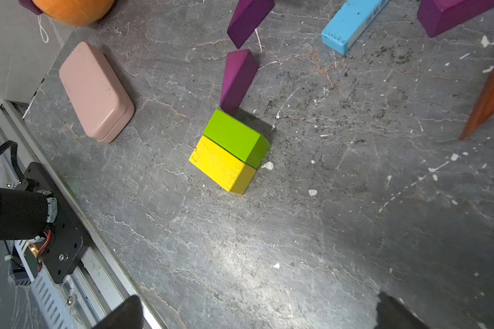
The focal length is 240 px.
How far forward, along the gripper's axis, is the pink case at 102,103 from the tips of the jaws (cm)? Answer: 25.7 cm
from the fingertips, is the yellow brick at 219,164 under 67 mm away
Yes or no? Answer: no
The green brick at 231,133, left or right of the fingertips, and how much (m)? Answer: 0.035 m left
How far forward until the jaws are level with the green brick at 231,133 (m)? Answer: 0.160 m
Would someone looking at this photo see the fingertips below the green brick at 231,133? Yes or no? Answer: yes
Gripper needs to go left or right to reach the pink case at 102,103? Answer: left
